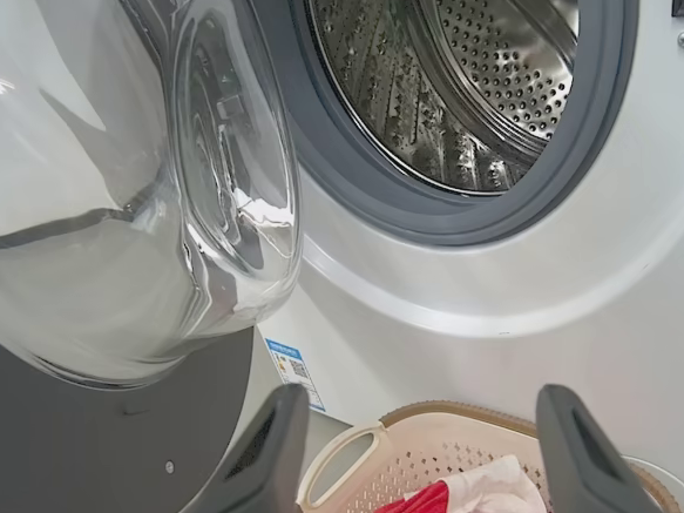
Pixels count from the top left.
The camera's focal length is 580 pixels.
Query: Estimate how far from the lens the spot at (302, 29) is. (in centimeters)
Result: 58.5
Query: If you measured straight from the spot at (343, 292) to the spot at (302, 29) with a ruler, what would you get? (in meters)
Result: 0.249
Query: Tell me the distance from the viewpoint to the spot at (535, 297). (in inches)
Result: 18.0
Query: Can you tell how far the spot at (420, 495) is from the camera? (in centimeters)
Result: 41.9
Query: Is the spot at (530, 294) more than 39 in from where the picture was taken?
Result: No.
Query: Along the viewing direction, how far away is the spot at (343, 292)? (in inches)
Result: 23.8
